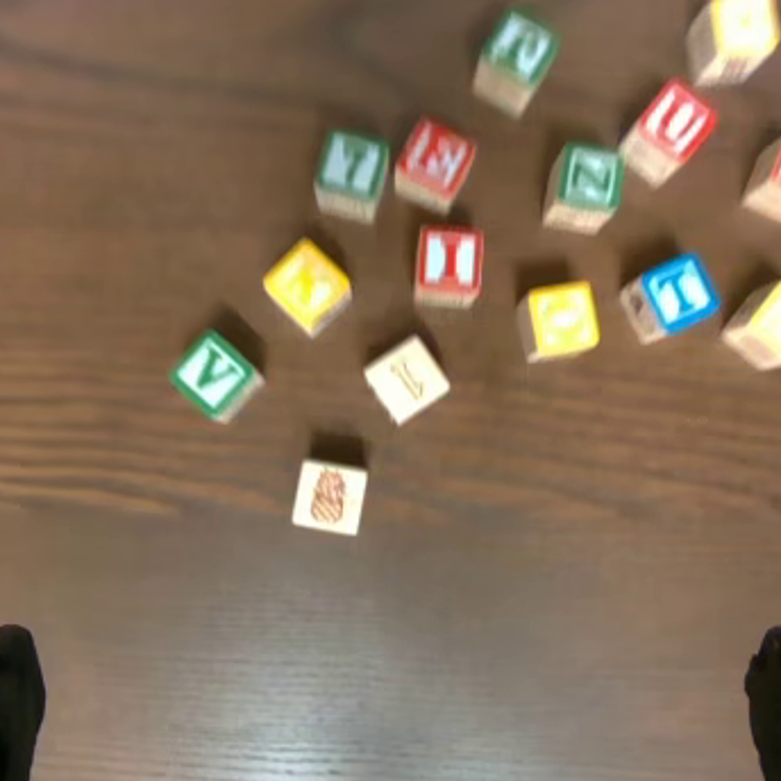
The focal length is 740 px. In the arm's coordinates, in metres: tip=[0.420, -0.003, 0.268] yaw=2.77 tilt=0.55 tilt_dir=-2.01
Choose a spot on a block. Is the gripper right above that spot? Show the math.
Block: at (305, 284)
Going straight down, the gripper lands at: (361, 529)
Offset right in the image ≈ -0.029 m
Offset up in the image ≈ 0.115 m
Image right, in the arm's axes = (cos(yaw), sin(yaw)) = (cos(2.77), sin(2.77)) = (-0.932, 0.363)
Image up, in the arm's axes = (-sin(yaw), cos(yaw)) = (-0.363, -0.932)
Move = offset right × image right + offset up × image up = -0.029 × (-0.932, 0.363) + 0.115 × (-0.363, -0.932) = (-0.015, -0.118) m
New position = tip + move = (0.420, -0.003) + (-0.015, -0.118) = (0.405, -0.121) m
Length of the move = √((-0.015)² + (-0.118)²) = 0.119 m
Lined up (within 0.02 m)? 0.119 ≥ 0.02, so no
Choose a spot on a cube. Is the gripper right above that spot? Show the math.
Cube: at (779, 321)
Going straight down, the gripper lands at: (361, 529)
Offset right in the image ≈ 0.198 m
Offset up in the image ≈ 0.102 m
Image right, in the arm's axes = (cos(yaw), sin(yaw)) = (cos(2.77), sin(2.77)) = (-0.932, 0.363)
Image up, in the arm's axes = (-sin(yaw), cos(yaw)) = (-0.363, -0.932)
Move = offset right × image right + offset up × image up = 0.198 × (-0.932, 0.363) + 0.102 × (-0.363, -0.932) = (-0.222, -0.023) m
New position = tip + move = (0.420, -0.003) + (-0.222, -0.023) = (0.198, -0.026) m
Length of the move = √((-0.222)² + (-0.023)²) = 0.223 m
Lined up (within 0.02 m)? 0.223 ≥ 0.02, so no
